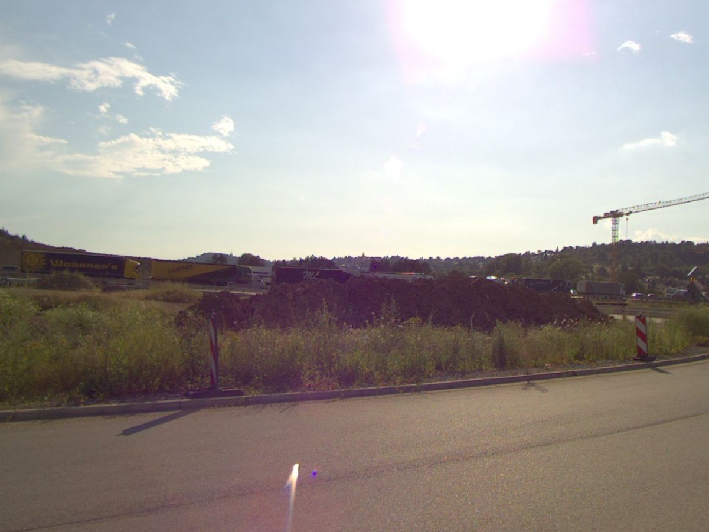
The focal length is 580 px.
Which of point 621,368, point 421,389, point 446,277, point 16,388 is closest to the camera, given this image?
point 16,388

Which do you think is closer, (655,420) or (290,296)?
(655,420)

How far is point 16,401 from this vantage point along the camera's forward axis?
7.51 m

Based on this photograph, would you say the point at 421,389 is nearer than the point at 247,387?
No

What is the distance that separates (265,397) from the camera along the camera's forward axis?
346 inches

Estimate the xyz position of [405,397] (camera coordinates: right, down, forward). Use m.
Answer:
(0.81, 2.01, 9.12)

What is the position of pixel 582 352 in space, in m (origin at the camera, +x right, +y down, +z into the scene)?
(6.27, 2.28, 15.79)

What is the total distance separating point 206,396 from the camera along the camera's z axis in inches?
328

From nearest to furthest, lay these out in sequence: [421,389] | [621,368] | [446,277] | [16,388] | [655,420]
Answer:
[655,420], [16,388], [421,389], [621,368], [446,277]

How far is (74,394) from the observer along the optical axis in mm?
7846

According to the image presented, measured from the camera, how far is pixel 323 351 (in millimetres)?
11192

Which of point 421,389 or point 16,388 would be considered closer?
point 16,388

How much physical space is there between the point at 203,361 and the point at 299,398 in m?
2.36

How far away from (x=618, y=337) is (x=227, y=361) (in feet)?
42.7

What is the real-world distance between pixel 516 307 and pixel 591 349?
1298 cm

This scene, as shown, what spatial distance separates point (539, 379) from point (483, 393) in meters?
2.34

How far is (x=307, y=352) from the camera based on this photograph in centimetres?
1062

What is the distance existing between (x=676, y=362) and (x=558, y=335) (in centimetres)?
347

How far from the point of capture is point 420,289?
86.6 ft

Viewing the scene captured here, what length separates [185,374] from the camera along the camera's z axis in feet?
30.7

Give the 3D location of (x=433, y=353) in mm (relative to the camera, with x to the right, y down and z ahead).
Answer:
(1809, 1937, 13262)

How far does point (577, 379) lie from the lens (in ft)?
37.5

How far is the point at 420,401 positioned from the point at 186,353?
393 centimetres
